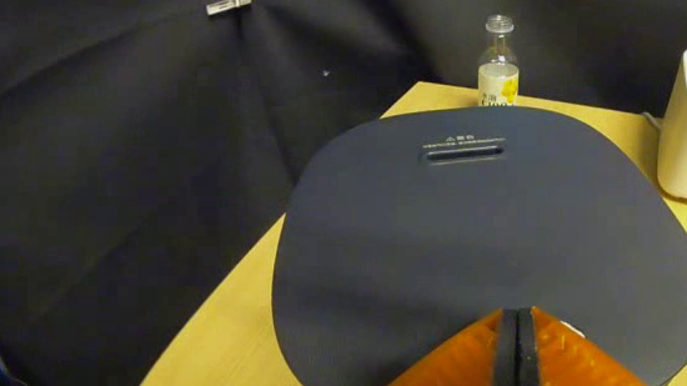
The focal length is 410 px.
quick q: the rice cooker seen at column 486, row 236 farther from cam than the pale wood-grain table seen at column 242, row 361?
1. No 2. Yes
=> 1
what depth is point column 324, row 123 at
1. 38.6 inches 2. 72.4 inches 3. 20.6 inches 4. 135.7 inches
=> 1
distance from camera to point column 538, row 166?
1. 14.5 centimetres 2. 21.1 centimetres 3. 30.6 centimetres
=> 2
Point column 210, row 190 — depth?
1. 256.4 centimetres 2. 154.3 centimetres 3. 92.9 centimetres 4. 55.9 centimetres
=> 3
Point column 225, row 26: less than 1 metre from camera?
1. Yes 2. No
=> 1
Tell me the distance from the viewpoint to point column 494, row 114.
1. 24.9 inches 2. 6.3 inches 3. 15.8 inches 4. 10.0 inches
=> 4
